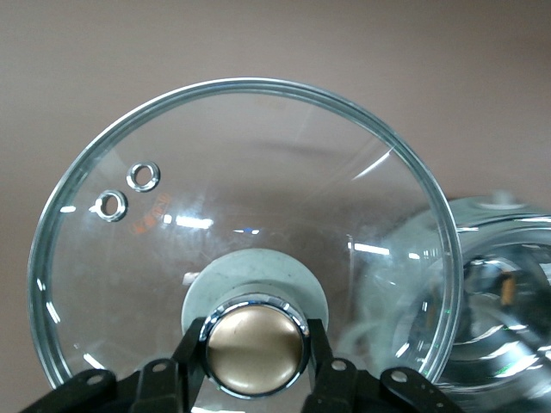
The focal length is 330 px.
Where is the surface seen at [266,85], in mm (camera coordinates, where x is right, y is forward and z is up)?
(-6, 173, 65)

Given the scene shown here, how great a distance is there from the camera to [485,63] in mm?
367

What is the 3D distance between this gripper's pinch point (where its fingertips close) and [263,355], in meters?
0.036

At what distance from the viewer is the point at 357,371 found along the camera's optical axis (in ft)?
0.379

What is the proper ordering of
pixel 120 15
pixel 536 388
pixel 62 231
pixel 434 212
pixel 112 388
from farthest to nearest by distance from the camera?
pixel 120 15 → pixel 536 388 → pixel 434 212 → pixel 62 231 → pixel 112 388

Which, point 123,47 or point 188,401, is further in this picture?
point 123,47

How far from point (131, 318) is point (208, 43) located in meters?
0.311

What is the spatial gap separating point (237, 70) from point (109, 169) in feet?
0.814

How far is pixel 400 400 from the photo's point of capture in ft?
0.316

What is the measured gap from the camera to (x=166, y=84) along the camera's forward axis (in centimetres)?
38.7

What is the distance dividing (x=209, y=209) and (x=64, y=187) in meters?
0.079

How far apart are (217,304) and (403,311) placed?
134mm

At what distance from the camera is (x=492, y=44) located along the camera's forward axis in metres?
0.364

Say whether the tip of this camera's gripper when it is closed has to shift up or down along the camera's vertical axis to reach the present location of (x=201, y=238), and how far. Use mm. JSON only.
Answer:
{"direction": "up", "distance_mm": 45}

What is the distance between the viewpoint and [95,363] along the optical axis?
7.58 inches

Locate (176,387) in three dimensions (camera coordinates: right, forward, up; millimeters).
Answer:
(-31, 100, -53)

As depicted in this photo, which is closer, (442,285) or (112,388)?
(112,388)

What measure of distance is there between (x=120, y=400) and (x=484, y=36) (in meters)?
0.454

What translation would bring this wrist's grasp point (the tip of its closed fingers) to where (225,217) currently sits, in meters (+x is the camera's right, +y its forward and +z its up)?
(-0.024, 0.050, 0.058)

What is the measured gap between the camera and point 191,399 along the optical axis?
127 mm

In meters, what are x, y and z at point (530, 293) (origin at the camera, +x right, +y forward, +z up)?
(0.248, 0.325, -0.082)

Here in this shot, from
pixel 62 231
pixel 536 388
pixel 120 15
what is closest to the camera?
pixel 62 231

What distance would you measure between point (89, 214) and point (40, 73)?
32.2 cm

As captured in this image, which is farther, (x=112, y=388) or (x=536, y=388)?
(x=536, y=388)

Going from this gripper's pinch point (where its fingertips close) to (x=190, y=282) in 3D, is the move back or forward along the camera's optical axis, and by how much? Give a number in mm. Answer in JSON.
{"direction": "forward", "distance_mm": 36}

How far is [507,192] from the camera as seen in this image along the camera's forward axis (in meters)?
0.389

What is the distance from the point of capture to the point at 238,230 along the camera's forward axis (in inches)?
8.36
